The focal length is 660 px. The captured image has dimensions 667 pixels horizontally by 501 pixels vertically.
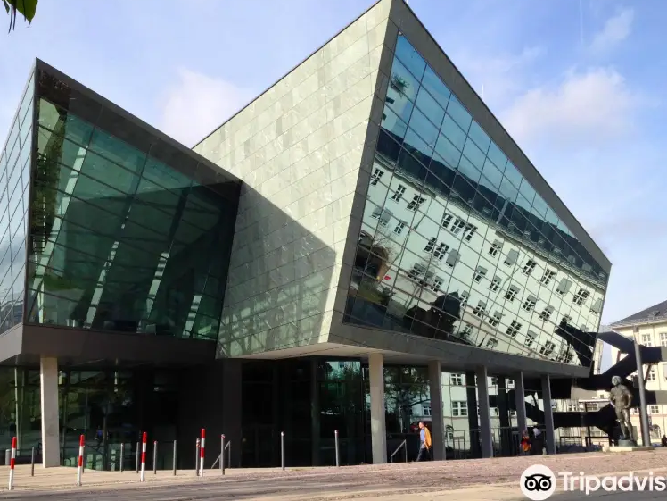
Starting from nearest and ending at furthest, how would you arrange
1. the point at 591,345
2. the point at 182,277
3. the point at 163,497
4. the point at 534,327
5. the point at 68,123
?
the point at 163,497 → the point at 68,123 → the point at 182,277 → the point at 534,327 → the point at 591,345

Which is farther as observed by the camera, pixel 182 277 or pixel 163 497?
pixel 182 277

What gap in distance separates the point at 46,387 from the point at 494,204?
790 inches

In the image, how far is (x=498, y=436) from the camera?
37.1m

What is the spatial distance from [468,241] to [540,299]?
31.9 feet

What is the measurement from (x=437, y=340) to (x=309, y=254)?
24.1 feet

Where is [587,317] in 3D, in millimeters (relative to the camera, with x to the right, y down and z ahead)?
(16129, 4254, 42427)

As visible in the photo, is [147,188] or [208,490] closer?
[208,490]

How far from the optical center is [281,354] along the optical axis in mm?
26109

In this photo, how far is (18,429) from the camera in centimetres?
2625

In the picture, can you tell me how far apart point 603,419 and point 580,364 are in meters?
5.00

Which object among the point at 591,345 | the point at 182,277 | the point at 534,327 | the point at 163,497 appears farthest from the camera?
the point at 591,345

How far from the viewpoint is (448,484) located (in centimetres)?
1166

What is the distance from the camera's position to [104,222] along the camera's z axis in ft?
75.6

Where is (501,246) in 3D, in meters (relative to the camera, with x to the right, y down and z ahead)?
(7.85, -0.17, 31.10)

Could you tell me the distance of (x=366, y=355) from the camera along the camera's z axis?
26744 millimetres

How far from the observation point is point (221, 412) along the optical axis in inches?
1054

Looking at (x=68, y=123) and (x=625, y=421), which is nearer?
(x=68, y=123)

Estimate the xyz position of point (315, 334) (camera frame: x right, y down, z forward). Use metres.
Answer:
(-0.63, 2.89, 22.79)

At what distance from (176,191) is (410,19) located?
34.5 feet

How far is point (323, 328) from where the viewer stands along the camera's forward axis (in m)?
22.4

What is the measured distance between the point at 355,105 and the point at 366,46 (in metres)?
1.95

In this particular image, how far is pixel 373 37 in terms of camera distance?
2187cm
